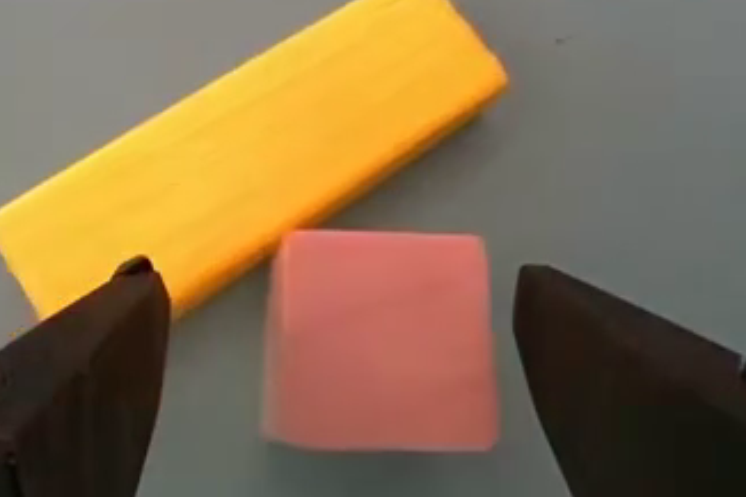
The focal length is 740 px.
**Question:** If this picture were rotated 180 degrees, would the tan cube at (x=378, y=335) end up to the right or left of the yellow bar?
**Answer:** Left

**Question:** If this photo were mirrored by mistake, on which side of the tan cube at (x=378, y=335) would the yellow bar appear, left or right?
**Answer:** Right

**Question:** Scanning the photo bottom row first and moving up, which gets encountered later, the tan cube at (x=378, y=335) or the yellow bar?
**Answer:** The yellow bar

